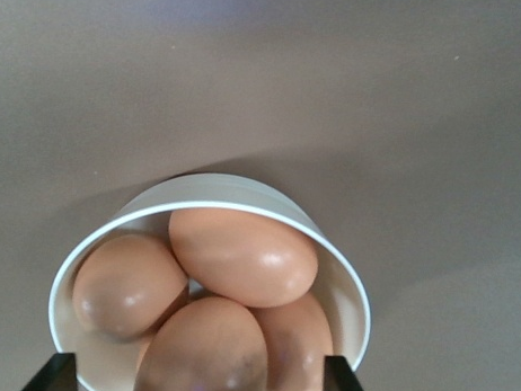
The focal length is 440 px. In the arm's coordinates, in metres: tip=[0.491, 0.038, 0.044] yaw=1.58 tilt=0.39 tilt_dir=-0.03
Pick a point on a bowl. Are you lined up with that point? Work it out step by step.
Bowl: at (91, 376)
Where the gripper would land: (204, 366)
Offset right in the picture: about -0.048 m
Offset up in the picture: about -0.019 m
Picture right, in the arm's axes = (cos(yaw), sin(yaw)) = (cos(1.58), sin(1.58)) = (-0.009, 1.000)
Picture up, in the arm's axes = (-sin(yaw), cos(yaw)) = (-1.000, -0.009)
Move = offset right * picture right + offset up * picture up = -0.048 * (-0.009, 1.000) + (-0.019) * (-1.000, -0.009) = (0.019, -0.048) m
Goal = tip + move = (0.491, 0.038) + (0.019, -0.048) = (0.510, -0.010) m
Distance to move = sqrt(0.019^2 + (-0.048)^2) = 0.052 m
Lined up (within 0.02 m)? 0.052 >= 0.02, so no
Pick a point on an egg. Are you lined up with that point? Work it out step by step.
Egg: at (201, 387)
Where the gripper would land: (204, 366)
Offset right in the picture: about 0.001 m
Offset up in the picture: about 0.014 m (measured in the arm's xy plane; from this camera angle, the point appears below the landing spot)
Picture right, in the arm's axes = (cos(yaw), sin(yaw)) = (cos(1.58), sin(1.58)) = (-0.009, 1.000)
Picture up, in the arm's axes = (-sin(yaw), cos(yaw)) = (-1.000, -0.009)
Move = offset right * picture right + offset up * picture up = 0.001 * (-0.009, 1.000) + 0.014 * (-1.000, -0.009) = (-0.014, 0.001) m
Goal = tip + move = (0.491, 0.038) + (-0.014, 0.001) = (0.477, 0.039) m
Distance to move = sqrt((-0.014)^2 + 0.001^2) = 0.014 m
Lined up (within 0.02 m)? 0.014 < 0.02, so yes
